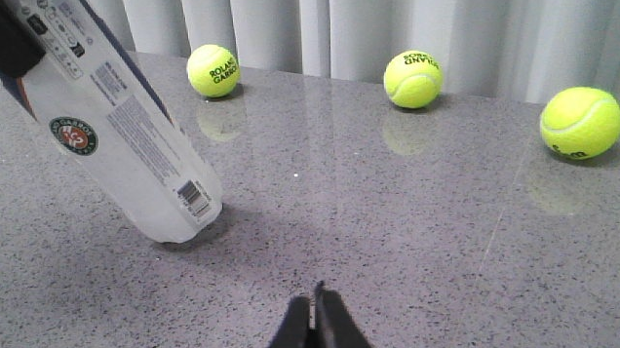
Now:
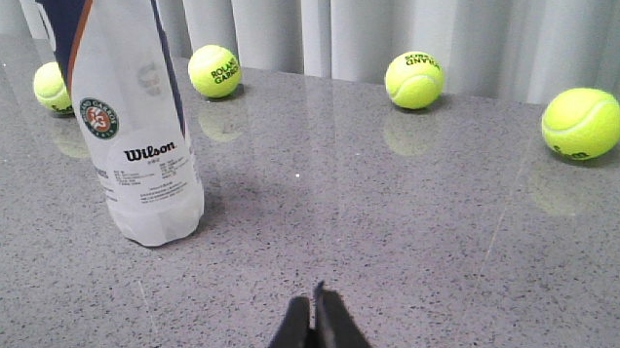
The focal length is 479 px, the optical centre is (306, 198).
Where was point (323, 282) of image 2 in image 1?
[322, 281]
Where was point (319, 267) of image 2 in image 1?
[317, 267]
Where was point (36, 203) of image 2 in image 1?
[34, 203]
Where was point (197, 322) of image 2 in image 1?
[195, 322]
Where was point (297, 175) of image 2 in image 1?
[296, 175]
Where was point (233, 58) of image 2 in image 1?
[232, 58]
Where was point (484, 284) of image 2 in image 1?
[482, 283]
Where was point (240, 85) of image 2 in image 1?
[238, 84]
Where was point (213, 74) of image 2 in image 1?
[212, 74]
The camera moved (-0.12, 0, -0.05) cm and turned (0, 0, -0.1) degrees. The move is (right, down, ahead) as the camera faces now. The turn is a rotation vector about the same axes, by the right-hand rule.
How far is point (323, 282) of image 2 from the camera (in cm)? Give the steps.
In image 1: (322, 281)
Lens distortion: small
Corrected for the turn = (322, 281) rotated by (0, 0, 0.1) degrees = (322, 281)
Parallax in x = 322 - 323 = -1 px, too small to triangulate
Estimated depth ≈ 34.5 cm
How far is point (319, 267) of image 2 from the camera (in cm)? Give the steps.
In image 1: (317, 267)
Lens distortion: small
Corrected for the turn = (317, 267) rotated by (0, 0, 0.1) degrees = (317, 267)
Parallax in x = 317 - 319 = -2 px, too small to triangulate
Estimated depth ≈ 36.0 cm
